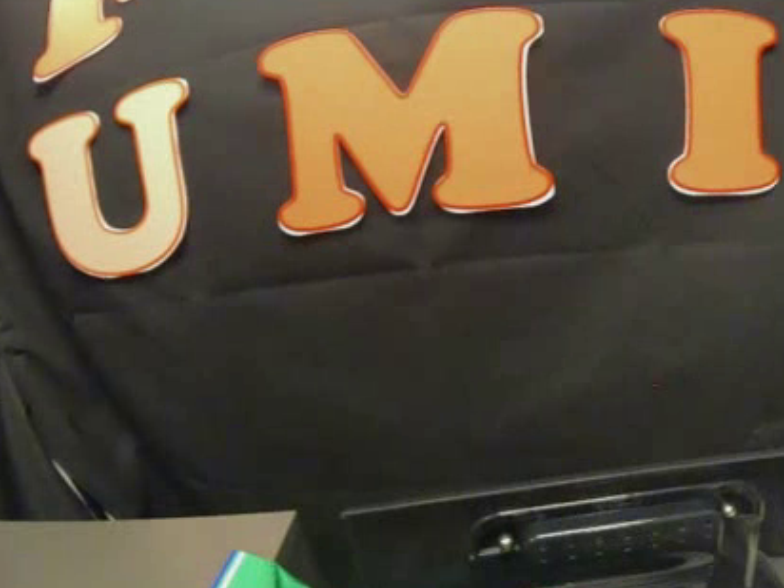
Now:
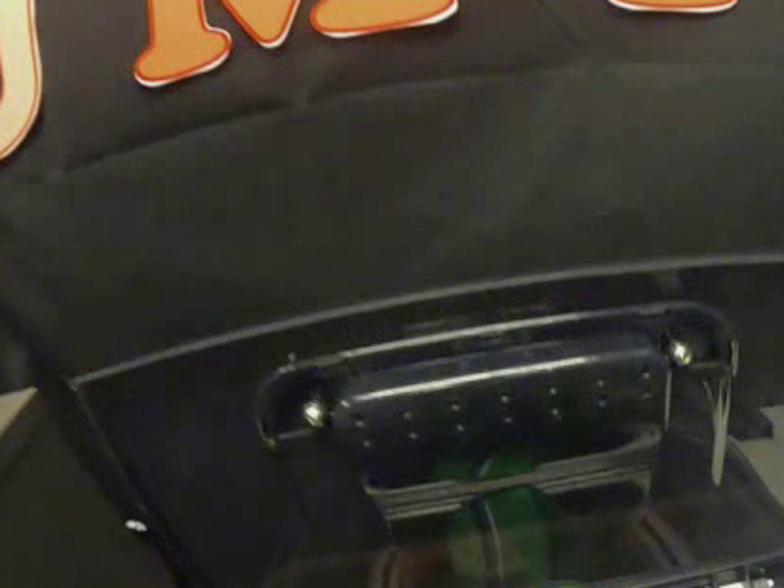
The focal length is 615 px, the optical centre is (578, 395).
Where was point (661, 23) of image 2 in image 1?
[716, 206]
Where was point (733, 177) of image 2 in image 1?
[772, 339]
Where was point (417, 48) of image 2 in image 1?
[520, 225]
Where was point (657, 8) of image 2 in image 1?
[713, 193]
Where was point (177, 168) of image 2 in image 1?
[310, 309]
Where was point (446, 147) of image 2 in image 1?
[542, 313]
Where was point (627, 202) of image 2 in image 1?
[685, 361]
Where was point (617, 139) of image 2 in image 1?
[679, 310]
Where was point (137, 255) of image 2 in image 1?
[267, 378]
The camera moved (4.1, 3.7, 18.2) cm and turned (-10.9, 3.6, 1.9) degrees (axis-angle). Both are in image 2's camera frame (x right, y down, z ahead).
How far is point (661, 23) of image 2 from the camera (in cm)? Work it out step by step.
Same point in image 1: (716, 206)
Lens distortion: too large to triangulate
Depth by eye ≈ 59.6 cm
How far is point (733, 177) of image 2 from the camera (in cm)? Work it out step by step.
Same point in image 1: (772, 339)
Lens distortion: too large to triangulate
Depth by eye ≈ 72.8 cm
